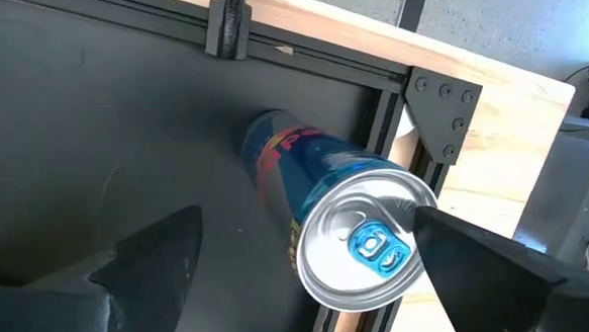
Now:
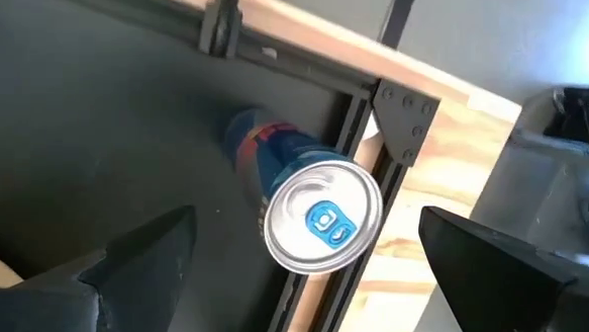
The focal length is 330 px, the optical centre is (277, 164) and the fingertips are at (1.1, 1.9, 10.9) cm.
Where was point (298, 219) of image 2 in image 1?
[338, 244]
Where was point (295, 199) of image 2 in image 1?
[333, 221]
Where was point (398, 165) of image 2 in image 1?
[438, 164]
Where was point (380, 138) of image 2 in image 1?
[415, 134]
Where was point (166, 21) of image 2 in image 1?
[167, 25]
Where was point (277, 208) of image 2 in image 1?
[311, 232]
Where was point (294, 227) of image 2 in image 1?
[333, 254]
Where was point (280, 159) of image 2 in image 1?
[308, 171]
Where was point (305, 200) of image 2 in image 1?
[345, 221]
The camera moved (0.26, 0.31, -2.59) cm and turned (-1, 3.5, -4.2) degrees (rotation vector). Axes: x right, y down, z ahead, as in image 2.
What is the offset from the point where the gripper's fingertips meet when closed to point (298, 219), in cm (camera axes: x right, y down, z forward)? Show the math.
In image 1: (338, 244)
Lens distortion: small
With the camera's turn undone = (338, 244) rotated by (1, -3.5, 4.2) degrees = (311, 241)
Shift in y = 241 − 219 = 22 px
Pixels from centre = 241 − 164 = 77 px
Depth = (focal length × move down − pixels from centre × move ahead) ÷ shift = (330 × 0.31 − 77 × (-2.59)) ÷ 22 = (102.3 − (-199.43)) ÷ 22 = 301.73 ÷ 22 = 13.7 cm
Right of the camera = (x − centre x) × depth ÷ focal length = (298 − 277) × 13.7 ÷ 330 = 0.9 cm
Down from the camera = (y − centre y) × depth ÷ focal length = (219 − 164) × 13.7 ÷ 330 = 2.3 cm
From the fingertips = (right, down, depth) − fingertips = (0.9, 2.3, 13.7) − (1.1, 1.9, 10.9) = (-0.2, 0.4, 2.8) cm
Between the fingers? no
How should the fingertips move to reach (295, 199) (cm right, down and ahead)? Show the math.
In image 1: (333, 221)
Lens distortion: small
With the camera's turn undone = (333, 221) rotated by (1, -3.5, 4.2) degrees = (308, 218)
Shift in y = 218 − 199 = 19 px
Pixels from centre = 218 − 164 = 54 px
Depth = (focal length × move down − pixels from centre × move ahead) ÷ shift = (330 × 0.31 − 54 × (-2.59)) ÷ 19 = (102.3 − (-139.86)) ÷ 19 = 242.16 ÷ 19 = 12.7 cm
Right of the camera = (x − centre x) × depth ÷ focal length = (295 − 277) × 12.7 ÷ 330 = 0.7 cm
Down from the camera = (y − centre y) × depth ÷ focal length = (199 − 164) × 12.7 ÷ 330 = 1.3 cm
From the fingertips = (right, down, depth) − fingertips = (0.7, 1.3, 12.7) − (1.1, 1.9, 10.9) = (-0.4, -0.6, 1.8) cm
Between the fingers? no
